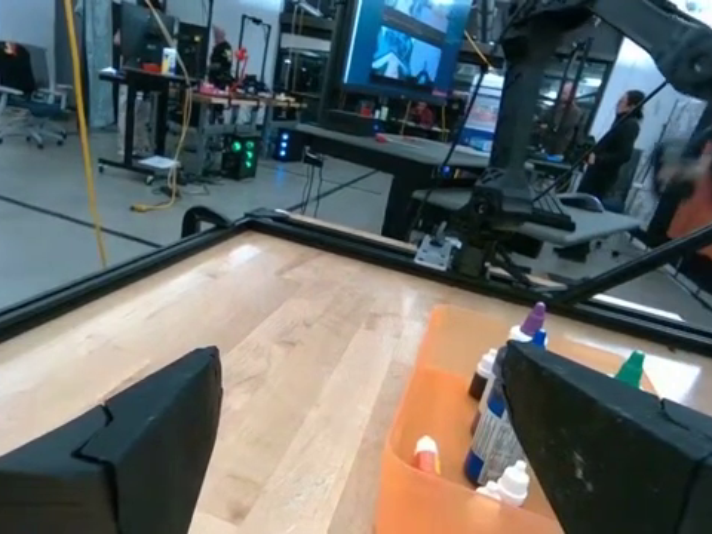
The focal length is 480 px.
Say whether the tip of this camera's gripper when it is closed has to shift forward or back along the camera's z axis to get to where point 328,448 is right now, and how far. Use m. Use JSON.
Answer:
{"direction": "forward", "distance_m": 0.237}

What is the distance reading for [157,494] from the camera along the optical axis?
7.0 cm

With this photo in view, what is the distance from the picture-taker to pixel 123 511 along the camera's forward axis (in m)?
0.060

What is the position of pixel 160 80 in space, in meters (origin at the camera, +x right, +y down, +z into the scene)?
(-1.474, -1.407, 3.509)

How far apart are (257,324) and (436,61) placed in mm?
1327

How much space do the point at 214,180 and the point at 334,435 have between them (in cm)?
415.7

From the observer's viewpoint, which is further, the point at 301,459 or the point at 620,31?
the point at 620,31

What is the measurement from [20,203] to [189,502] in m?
3.509

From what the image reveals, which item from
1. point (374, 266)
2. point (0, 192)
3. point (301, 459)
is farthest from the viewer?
point (0, 192)

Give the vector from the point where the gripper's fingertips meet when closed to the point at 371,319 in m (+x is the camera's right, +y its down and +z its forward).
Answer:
(0.017, 0.042, 0.460)

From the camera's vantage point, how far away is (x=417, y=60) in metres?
1.454

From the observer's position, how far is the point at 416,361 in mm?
479

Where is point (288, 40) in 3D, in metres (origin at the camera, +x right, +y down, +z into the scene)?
(-0.637, -2.117, 4.460)

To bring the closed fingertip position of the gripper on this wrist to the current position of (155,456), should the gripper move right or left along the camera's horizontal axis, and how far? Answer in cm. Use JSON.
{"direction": "left", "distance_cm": 3.0}

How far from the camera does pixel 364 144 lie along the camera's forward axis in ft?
4.045

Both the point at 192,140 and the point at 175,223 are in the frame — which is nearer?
the point at 175,223

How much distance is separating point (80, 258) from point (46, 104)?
10.733 ft

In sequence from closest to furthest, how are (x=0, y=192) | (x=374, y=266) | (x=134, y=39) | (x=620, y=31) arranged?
(x=620, y=31) < (x=374, y=266) < (x=0, y=192) < (x=134, y=39)

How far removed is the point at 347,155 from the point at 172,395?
122.6 centimetres

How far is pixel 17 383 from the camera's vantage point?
32.9 cm

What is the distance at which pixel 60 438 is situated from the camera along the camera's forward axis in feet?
0.199

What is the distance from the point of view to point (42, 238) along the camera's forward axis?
2447mm

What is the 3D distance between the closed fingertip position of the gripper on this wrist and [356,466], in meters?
0.255

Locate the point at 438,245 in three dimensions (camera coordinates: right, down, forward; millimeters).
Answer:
(132, -35, 800)

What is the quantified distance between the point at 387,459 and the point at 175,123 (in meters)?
4.321

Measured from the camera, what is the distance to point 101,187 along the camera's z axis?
11.671 ft

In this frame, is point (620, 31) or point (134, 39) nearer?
point (620, 31)
